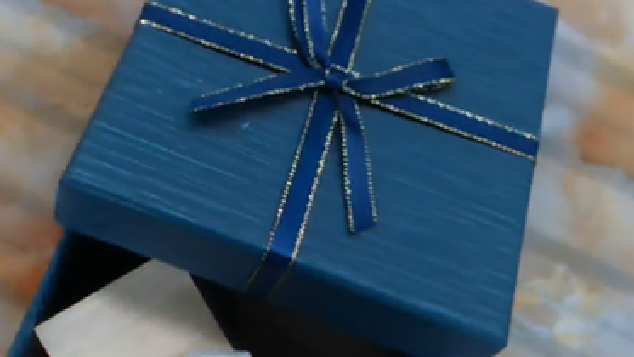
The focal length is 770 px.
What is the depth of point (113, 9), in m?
0.338
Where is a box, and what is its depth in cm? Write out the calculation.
Pixel: (184, 191)
Opposite edges: (126, 50), (528, 199)
Size in the image = √((528 − 126)² + (199 − 50)²) = 429 px
Real size ≈ 14.8 cm
Depth = focal length × real size / size in the image = 770 × 14.8 / 429 = 26.6 cm
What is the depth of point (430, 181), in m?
0.264
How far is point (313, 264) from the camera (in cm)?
24.6
